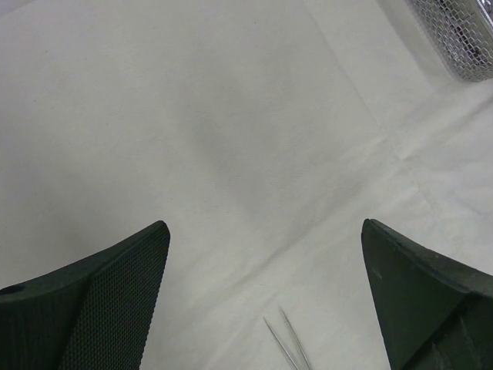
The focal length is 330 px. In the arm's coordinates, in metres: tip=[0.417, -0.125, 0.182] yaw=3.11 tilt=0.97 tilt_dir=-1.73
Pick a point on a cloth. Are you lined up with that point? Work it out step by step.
Cloth: pixel (260, 122)
Where the gripper would land if lowered straight down: (233, 222)
Offset right in the image ≈ 0.024 m
Offset up in the image ≈ 0.092 m
Image right, in the arm's axes = (cos(yaw), sin(yaw)) = (cos(3.11), sin(3.11)) = (-1.000, 0.032)
Image up, in the arm's axes = (-sin(yaw), cos(yaw)) = (-0.032, -1.000)
Move = offset right × image right + offset up × image up = 0.024 × (-1.000, 0.032) + 0.092 × (-0.032, -1.000) = (-0.027, -0.091) m
Target = tip + move = (0.417, -0.125) + (-0.027, -0.091) = (0.390, -0.216) m
Distance to move = √((-0.027)² + (-0.091)²) = 0.095 m
Lined up (within 0.02 m)? 0.095 ≥ 0.02, so no
